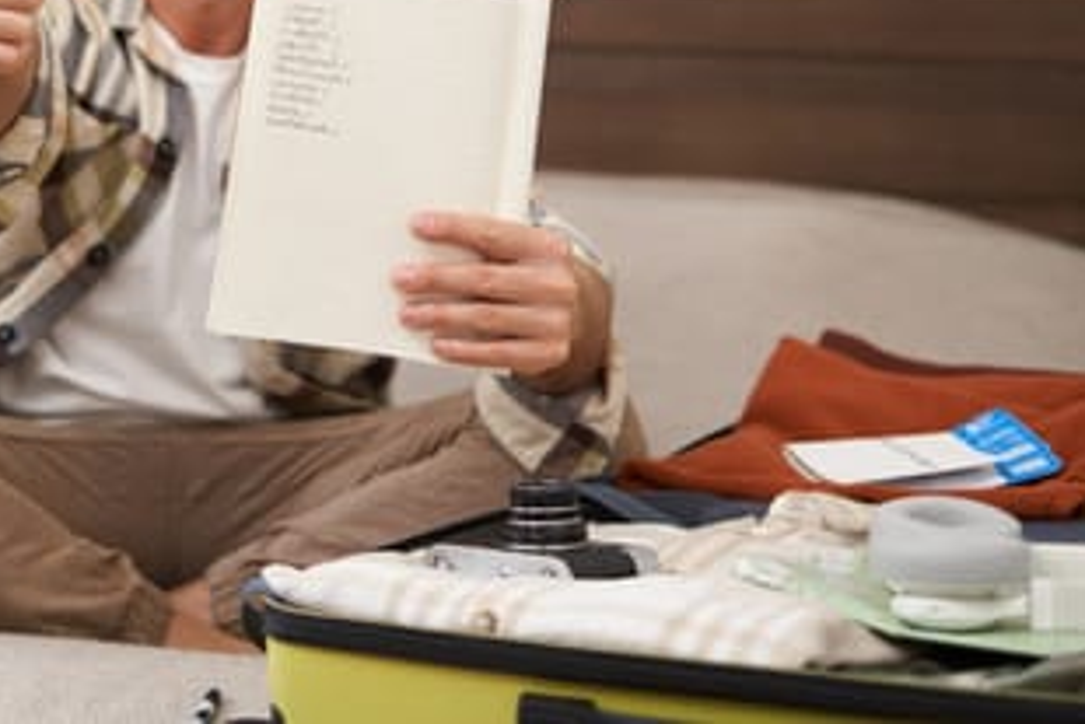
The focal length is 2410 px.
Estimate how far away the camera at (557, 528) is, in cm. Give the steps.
Edge pixels: (429, 548), (657, 560)
Physical size ≈ 13.0 cm
Size in pixels = √((657 - 429)² + (560 - 548)²) = 228 px
Distance from the camera = focal length × physical size / size in pixels = 2410 × 13.0 / 228 = 137.4 cm
